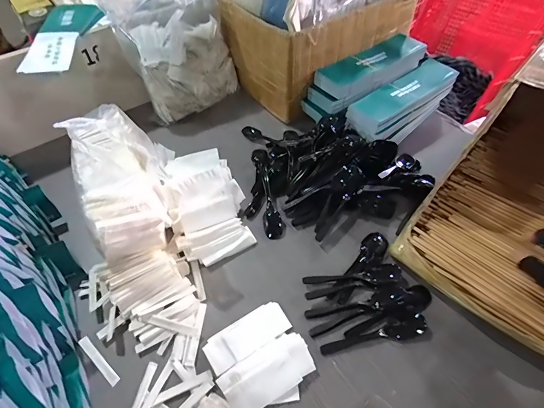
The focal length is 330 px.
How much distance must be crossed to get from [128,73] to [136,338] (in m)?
0.609

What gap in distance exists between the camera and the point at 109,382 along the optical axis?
1.504 ft

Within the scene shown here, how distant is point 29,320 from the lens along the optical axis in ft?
1.376

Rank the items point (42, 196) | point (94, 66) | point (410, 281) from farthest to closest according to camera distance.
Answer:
point (94, 66), point (42, 196), point (410, 281)

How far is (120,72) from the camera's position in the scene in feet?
2.557

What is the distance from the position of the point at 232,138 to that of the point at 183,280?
0.372 m

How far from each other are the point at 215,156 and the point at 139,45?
0.290 meters

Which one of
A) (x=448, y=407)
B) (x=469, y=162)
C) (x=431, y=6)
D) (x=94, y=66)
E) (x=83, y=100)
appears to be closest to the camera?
(x=448, y=407)

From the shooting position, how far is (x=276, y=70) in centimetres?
71.0

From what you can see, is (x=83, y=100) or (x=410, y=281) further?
(x=83, y=100)

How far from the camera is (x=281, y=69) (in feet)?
2.282

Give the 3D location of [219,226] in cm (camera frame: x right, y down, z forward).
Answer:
(-9.6, 4.0, 60.2)

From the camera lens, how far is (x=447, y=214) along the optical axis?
571mm

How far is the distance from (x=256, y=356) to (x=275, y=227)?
0.760ft

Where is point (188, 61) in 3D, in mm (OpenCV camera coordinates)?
(-192, -329, 760)

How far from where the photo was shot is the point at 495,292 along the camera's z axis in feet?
1.543

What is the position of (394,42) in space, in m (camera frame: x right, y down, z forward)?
(0.306, -0.404, 0.826)

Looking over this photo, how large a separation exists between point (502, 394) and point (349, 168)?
378mm

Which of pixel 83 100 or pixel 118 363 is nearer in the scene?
pixel 118 363

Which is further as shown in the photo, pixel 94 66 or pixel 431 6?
pixel 431 6

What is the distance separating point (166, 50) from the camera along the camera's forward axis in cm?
72.2

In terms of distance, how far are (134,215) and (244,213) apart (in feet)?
0.673

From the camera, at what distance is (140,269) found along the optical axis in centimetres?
51.8
